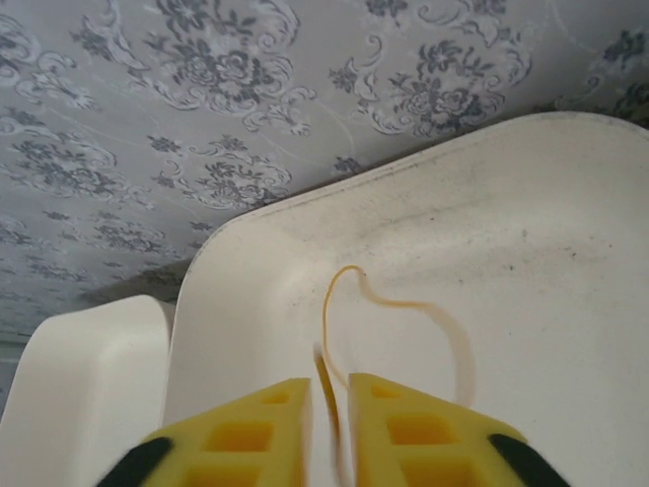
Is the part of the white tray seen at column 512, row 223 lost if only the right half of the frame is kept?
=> no
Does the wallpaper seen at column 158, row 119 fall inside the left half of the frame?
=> yes
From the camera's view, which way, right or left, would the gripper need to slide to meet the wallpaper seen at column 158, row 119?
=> left
